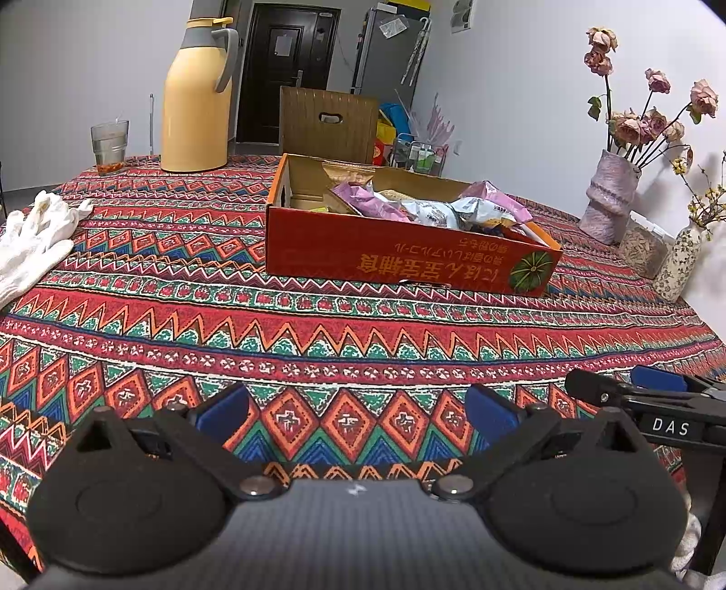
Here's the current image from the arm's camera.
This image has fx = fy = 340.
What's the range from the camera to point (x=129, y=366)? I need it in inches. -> Point (x=129, y=366) sits about 7.7 in away.
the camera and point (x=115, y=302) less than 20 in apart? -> Yep
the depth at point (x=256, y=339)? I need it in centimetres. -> The camera is 24.3 cm from point (x=256, y=339).
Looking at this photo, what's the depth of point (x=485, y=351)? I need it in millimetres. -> 279 mm or so.
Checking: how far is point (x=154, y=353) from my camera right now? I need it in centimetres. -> Estimated at 20.9 cm.
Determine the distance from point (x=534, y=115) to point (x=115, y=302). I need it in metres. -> Best guess: 1.559 m.
